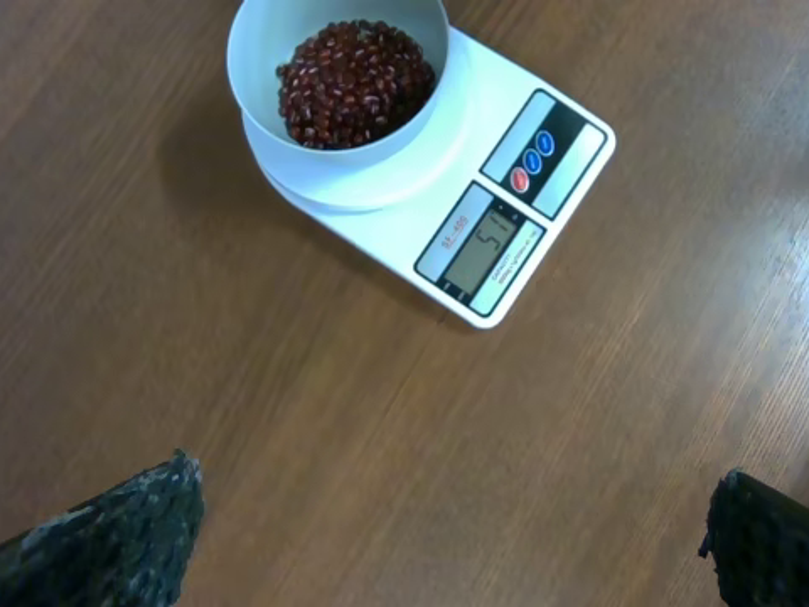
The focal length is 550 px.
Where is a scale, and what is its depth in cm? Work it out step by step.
Location: (460, 204)
Edge pixels: (355, 244), (486, 48)
Apparent size = sqrt((486 - 355)^2 + (244 - 48)^2) = 236 px
Actual size: about 15.2 cm
Depth = focal length * actual size / apparent size = 550 * 15.2 / 236 = 35.4 cm
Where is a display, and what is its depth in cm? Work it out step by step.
Location: (491, 236)
Edge pixels: (457, 285), (505, 217)
Apparent size = sqrt((505 - 457)^2 + (285 - 217)^2) = 83 px
Actual size: about 5.1 cm
Depth = focal length * actual size / apparent size = 550 * 5.1 / 83 = 33.8 cm
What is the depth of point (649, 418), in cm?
33.5
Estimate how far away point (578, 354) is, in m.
0.343
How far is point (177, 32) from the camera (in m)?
0.393
